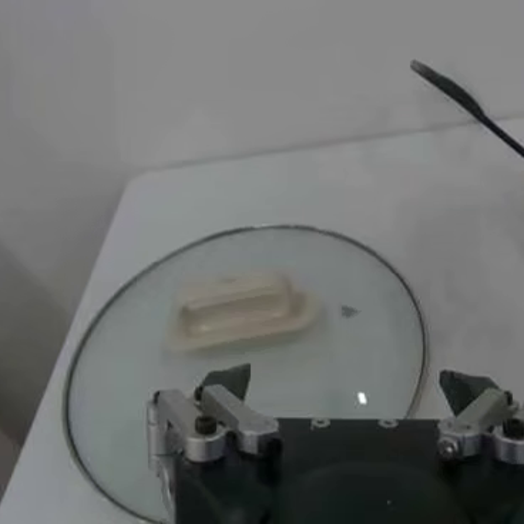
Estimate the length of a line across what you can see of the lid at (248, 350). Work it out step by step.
Physical size ~ 27.8 cm
Endpoints: (66, 428), (404, 284)
Size in the image = sqrt((404 - 66)**2 + (428 - 284)**2) = 367 px
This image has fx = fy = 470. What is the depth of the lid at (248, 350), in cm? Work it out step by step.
Distance from the camera = focal length * physical size / size in the image = 470 * 27.8 / 367 = 35.6 cm
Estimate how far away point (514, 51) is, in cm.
53.8
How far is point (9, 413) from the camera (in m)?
0.841
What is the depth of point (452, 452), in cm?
14.5
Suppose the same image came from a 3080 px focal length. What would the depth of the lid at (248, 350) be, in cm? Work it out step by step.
Distance from the camera = focal length * physical size / size in the image = 3080 * 27.8 / 367 = 233.3 cm
